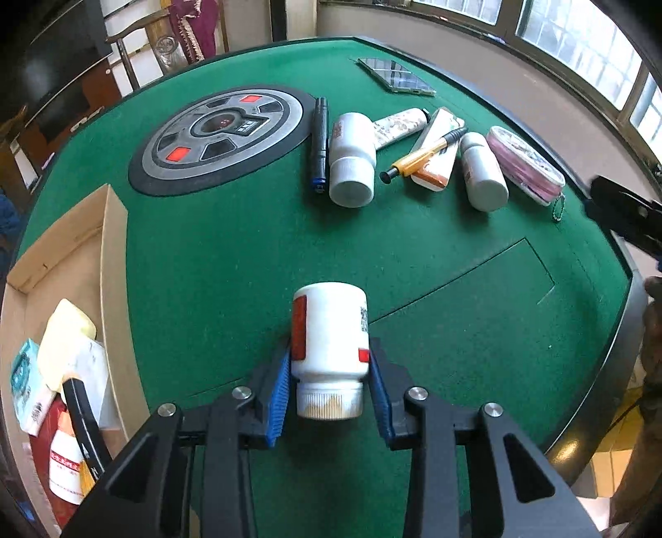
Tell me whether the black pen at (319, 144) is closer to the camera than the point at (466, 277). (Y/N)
N.

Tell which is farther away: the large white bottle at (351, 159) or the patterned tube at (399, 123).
The patterned tube.

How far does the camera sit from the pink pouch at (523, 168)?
About 17.3 cm.

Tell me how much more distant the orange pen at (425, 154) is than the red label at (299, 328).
About 6.5 cm.

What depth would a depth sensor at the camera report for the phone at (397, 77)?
About 28.7 cm.

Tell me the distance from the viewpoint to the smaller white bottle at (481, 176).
About 15.2 cm.

